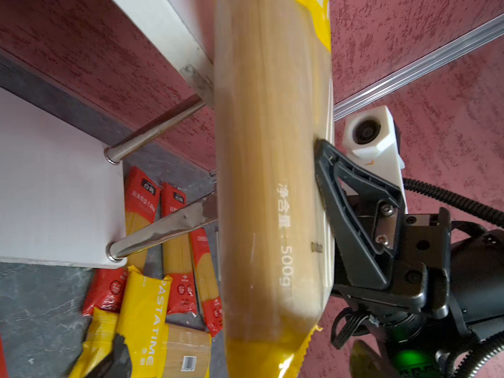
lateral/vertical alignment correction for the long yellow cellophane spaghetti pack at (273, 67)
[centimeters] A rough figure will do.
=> Right: 1 centimetre, up: 9 centimetres.
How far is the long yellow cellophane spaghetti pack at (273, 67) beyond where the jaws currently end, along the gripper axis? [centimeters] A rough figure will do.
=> 5 centimetres.
